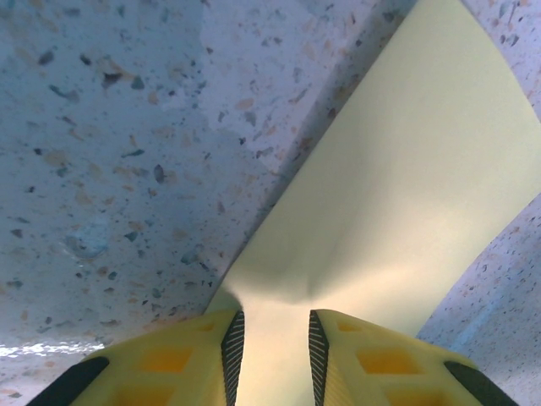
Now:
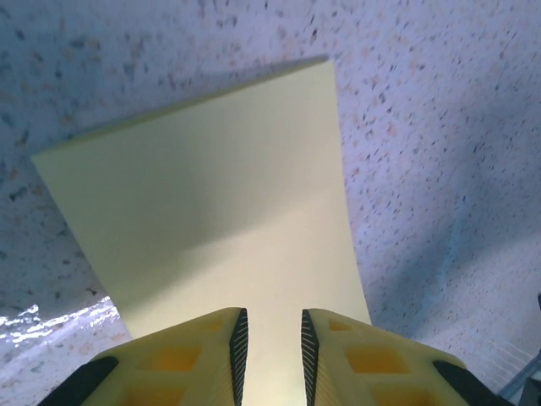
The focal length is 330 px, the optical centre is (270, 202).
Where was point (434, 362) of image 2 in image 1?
on the gripper
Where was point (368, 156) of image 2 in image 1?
[532, 218]
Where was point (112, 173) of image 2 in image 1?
[343, 160]
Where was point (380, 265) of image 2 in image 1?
[481, 328]
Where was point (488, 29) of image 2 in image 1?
out of view
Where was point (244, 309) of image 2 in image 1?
on the gripper
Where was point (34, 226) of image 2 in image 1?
[258, 189]
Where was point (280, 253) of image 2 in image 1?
[419, 288]
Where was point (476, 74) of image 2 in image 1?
out of view
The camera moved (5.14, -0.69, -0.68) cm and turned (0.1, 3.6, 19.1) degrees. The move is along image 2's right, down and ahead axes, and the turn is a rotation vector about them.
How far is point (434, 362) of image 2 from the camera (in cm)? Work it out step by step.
In image 1: it moves with the camera, so can't triangulate
Estimated depth ≈ 6.2 cm
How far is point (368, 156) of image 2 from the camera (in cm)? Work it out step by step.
In image 1: (532, 218)
Lens distortion: small
Without the rotation = (532, 218) rotated by (-0.1, -3.6, -19.1) degrees = (492, 138)
Parallax in x = 492 - 368 = 124 px
Pixels from centre = 492 - 270 = 222 px
Depth = (focal length · move right - pixels from centre · move ahead) / parallax = (330 · 5.14 - 222 · (-0.68)) / 124 = (1696.2 - (-150.96)) / 124 = 1847.16 / 124 = 14.9 cm
